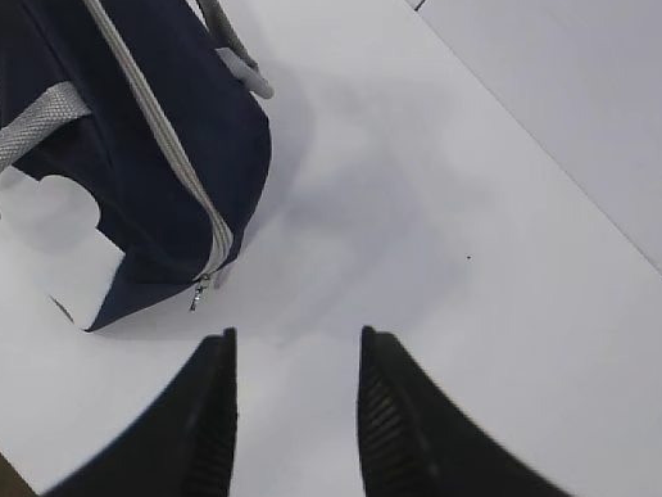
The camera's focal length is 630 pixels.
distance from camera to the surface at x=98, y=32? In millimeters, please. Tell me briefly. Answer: Its depth is about 326 mm.
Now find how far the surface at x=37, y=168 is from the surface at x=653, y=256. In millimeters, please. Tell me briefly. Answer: They're about 634 mm apart.
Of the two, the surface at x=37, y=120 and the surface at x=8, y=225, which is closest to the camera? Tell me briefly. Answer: The surface at x=37, y=120 is closer.
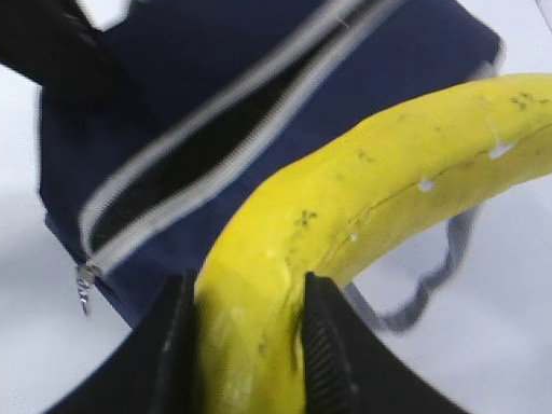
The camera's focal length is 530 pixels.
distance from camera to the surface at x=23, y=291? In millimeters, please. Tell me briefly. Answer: Its depth is about 370 mm.
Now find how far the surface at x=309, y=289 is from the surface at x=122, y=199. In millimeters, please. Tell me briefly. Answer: They're about 147 mm apart.
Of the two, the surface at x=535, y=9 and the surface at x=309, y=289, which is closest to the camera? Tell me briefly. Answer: The surface at x=309, y=289 is closer.
